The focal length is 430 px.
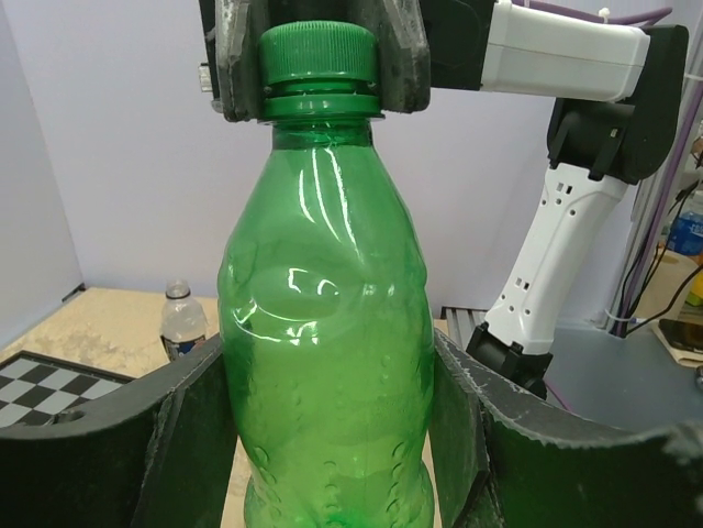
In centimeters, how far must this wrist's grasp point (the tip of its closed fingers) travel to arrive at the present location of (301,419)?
4.8

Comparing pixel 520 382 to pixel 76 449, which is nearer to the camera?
pixel 76 449

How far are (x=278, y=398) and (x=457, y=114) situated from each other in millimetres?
638

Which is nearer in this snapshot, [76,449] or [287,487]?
[76,449]

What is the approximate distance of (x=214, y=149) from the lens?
0.728m

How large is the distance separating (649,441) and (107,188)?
2.972 ft

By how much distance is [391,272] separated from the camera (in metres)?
0.101

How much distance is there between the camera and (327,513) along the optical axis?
0.109m

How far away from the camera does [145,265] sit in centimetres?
84.1

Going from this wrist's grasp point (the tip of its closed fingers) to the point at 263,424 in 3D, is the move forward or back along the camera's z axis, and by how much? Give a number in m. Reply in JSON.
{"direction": "back", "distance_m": 0.043}

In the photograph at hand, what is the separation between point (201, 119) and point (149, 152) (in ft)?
0.388

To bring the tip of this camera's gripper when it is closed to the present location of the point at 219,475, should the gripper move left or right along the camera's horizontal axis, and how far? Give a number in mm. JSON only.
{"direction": "left", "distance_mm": 29}

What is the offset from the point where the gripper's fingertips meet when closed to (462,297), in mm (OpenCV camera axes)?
(201, 31, 644)

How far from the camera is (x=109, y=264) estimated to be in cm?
85.1

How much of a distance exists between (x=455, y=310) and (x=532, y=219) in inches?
8.40

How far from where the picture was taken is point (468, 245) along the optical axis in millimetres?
748

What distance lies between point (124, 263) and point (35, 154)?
238 mm

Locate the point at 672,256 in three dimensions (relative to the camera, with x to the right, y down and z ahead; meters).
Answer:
(0.571, -0.019, 0.768)

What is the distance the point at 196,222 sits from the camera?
0.789 metres

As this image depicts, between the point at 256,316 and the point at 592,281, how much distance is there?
30.62 inches

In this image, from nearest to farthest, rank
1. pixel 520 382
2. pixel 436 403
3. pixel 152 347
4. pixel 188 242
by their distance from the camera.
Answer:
1. pixel 436 403
2. pixel 520 382
3. pixel 152 347
4. pixel 188 242

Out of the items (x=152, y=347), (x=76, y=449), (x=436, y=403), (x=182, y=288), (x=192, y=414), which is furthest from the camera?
(x=152, y=347)

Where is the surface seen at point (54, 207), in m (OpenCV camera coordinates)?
(-0.566, -0.112, 0.788)

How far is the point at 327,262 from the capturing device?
96 millimetres

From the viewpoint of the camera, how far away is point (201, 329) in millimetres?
576

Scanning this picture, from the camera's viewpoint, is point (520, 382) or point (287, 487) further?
point (520, 382)

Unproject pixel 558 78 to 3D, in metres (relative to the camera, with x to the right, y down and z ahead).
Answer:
(0.150, -0.142, 0.319)
